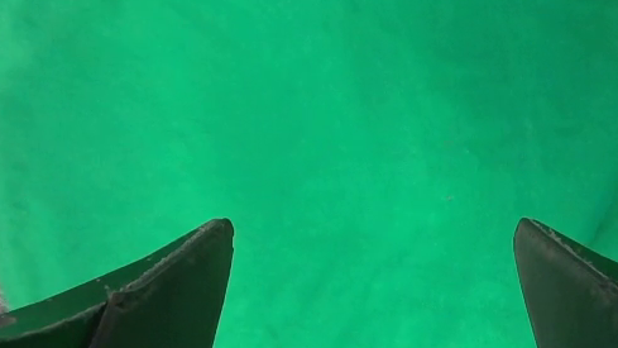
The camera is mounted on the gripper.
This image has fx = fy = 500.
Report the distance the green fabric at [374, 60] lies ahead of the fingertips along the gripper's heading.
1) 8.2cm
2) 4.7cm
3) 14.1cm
3

